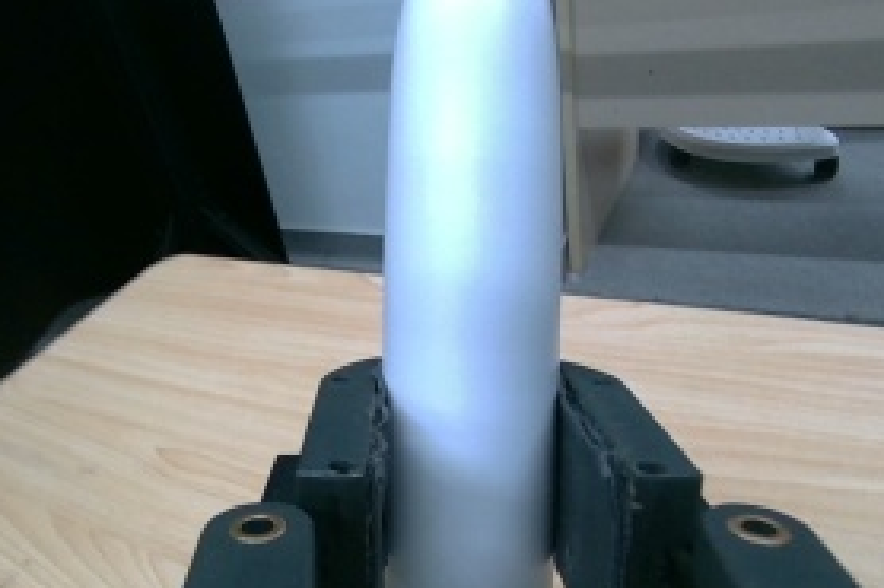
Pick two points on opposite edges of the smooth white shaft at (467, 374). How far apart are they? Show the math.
Real size ≈ 2.2 cm
Endpoints: (387, 374), (556, 376)
Size in the image = √((556 - 387)² + (376 - 374)²) = 169 px
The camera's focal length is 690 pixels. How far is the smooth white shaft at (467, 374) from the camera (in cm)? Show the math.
Depth = focal length × real size / size in the image = 690 × 2.2 / 169 = 9.0 cm
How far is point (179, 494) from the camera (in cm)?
33.7
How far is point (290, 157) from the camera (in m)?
1.598
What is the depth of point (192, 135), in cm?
136.9
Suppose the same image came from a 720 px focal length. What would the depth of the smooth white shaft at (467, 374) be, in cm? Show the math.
Depth = focal length × real size / size in the image = 720 × 2.2 / 169 = 9.4 cm
